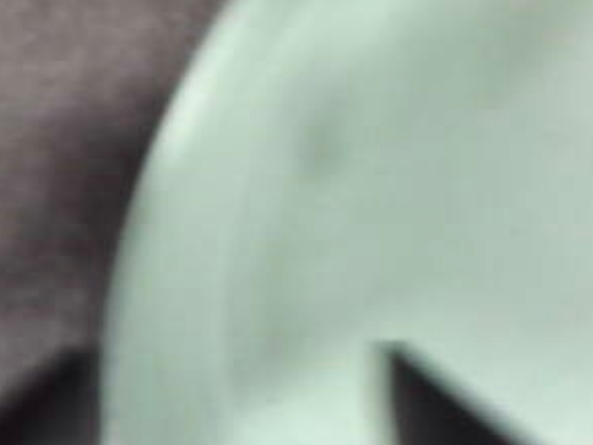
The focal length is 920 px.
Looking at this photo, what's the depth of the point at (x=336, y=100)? About 129 millimeters from the camera.
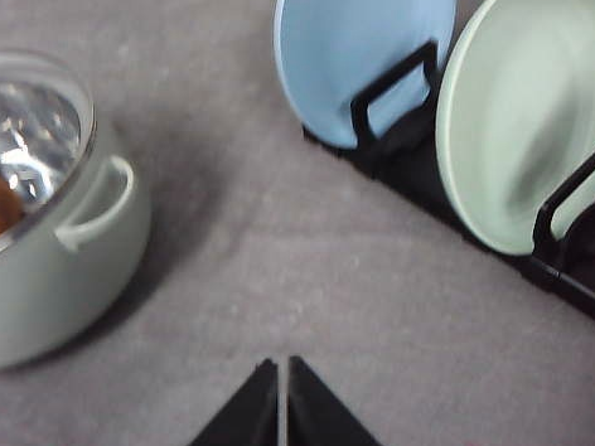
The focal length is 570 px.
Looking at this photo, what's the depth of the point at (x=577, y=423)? About 377 millimeters from the camera.
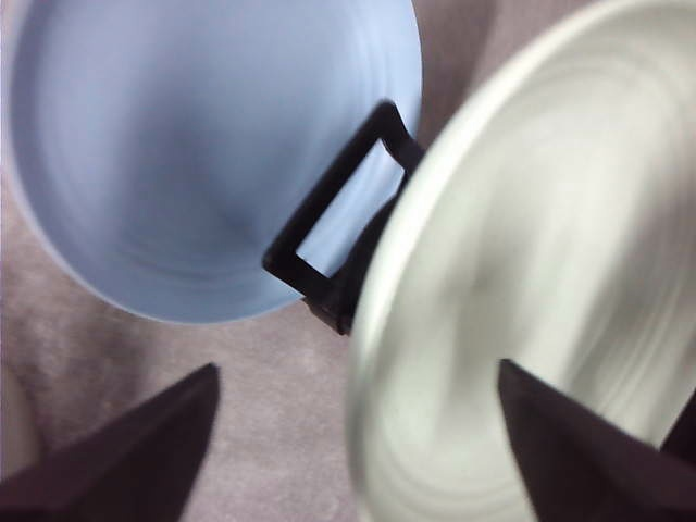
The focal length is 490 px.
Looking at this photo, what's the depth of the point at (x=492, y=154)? About 126 millimeters from the camera.
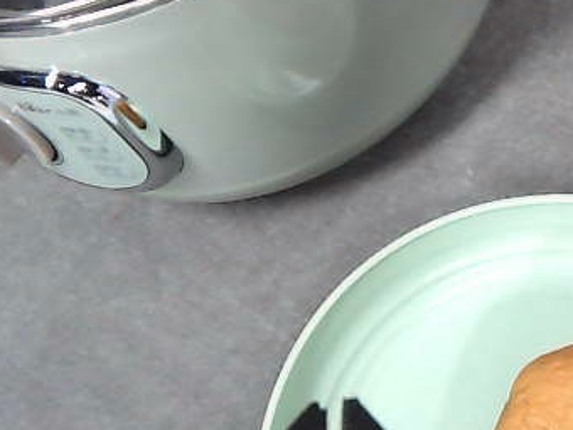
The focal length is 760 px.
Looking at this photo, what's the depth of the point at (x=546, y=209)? About 274 millimeters from the camera.
